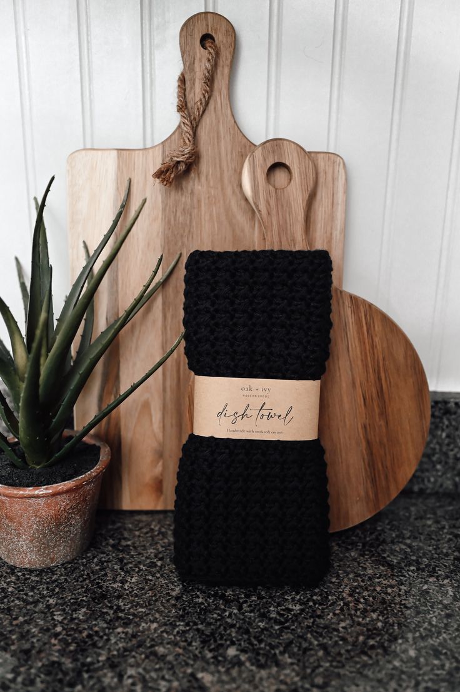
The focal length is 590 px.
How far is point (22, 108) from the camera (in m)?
0.579
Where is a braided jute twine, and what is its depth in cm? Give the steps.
Location: (188, 121)
Opposite edges: (167, 186), (213, 40)
Apparent size = sqrt((213 - 167)**2 + (186 - 40)**2) = 153 px
Physical size ~ 13.9 cm
Distance = focal length * physical size / apparent size = 590 * 13.9 / 153 = 53.6 cm
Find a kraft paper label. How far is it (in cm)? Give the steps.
Location: (257, 407)
Opposite edges: (194, 406), (317, 410)
Apparent size = sqrt((317 - 194)**2 + (410 - 406)**2) = 123 px
Physical size ~ 10.1 cm
Distance = focal length * physical size / apparent size = 590 * 10.1 / 123 = 48.4 cm
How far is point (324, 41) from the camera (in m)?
0.562
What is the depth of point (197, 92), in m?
0.550
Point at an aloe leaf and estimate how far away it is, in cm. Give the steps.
Location: (77, 318)
Opposite edges: (40, 398), (144, 198)
Apparent size = sqrt((144 - 40)**2 + (398 - 198)**2) = 225 px
Physical size ~ 18.1 cm
Distance = focal length * physical size / apparent size = 590 * 18.1 / 225 = 47.5 cm
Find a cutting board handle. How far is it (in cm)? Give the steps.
Location: (197, 66)
Opposite edges: (202, 12), (215, 129)
Apparent size = sqrt((215 - 202)**2 + (129 - 12)**2) = 118 px
Physical size ~ 10.8 cm
Distance = focal length * physical size / apparent size = 590 * 10.8 / 118 = 54.0 cm
